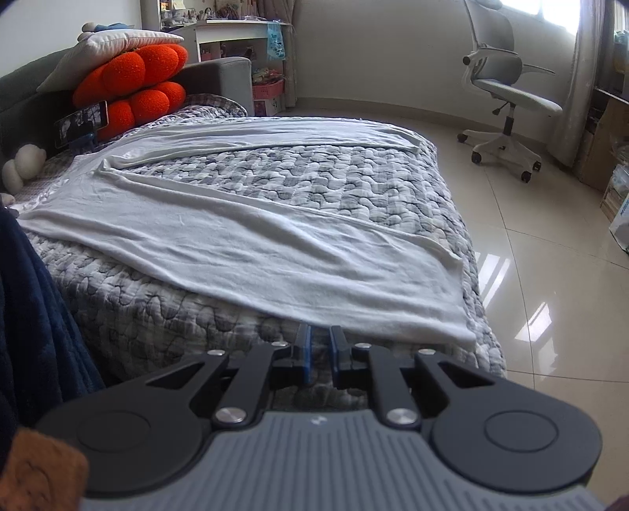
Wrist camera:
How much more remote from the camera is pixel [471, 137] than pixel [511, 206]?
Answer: ~0.56 meters
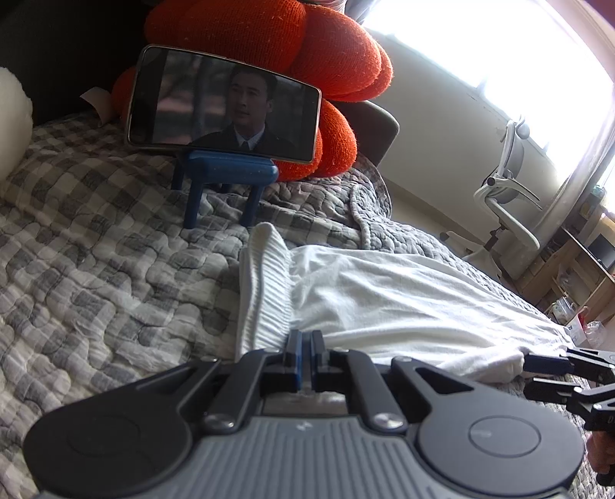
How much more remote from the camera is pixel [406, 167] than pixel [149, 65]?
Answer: ~1.81 meters
